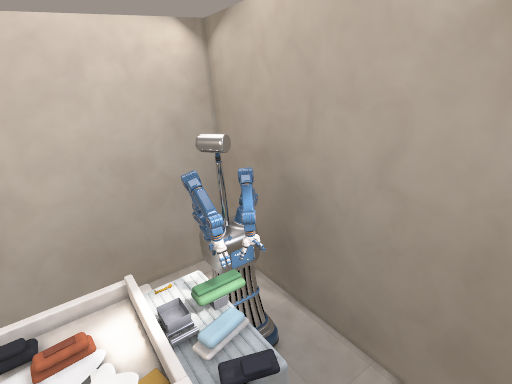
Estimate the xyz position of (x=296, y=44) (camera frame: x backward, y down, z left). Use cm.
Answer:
(-205.3, -98.6, -27.1)

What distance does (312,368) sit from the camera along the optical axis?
7.278 feet

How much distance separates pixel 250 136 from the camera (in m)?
2.808

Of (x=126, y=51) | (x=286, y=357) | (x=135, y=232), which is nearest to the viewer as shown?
(x=286, y=357)

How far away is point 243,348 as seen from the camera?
4.786 feet

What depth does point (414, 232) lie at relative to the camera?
5.580 ft

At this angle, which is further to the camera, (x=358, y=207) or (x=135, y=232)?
(x=135, y=232)

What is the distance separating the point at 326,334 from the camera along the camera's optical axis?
2493mm

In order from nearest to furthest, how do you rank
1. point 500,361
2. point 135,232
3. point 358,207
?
point 500,361 < point 358,207 < point 135,232

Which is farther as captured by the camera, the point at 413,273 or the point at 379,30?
the point at 413,273

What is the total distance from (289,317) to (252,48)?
228.2 cm

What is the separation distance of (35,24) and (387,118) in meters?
2.540

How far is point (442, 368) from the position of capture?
1782 millimetres

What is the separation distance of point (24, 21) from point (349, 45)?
2283 mm

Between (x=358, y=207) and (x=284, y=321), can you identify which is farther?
(x=284, y=321)

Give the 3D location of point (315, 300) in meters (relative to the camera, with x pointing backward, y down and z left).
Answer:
(-2.644, 0.934, -0.512)

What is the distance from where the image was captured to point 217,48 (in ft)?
9.440

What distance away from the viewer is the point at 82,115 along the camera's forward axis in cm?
256.4

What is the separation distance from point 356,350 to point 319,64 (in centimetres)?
207.8

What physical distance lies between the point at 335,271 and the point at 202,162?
1.786 metres

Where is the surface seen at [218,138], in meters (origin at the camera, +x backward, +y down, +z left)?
(-1.857, -0.323, 0.227)

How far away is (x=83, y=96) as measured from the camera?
2.534m

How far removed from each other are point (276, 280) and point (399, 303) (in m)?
1.395
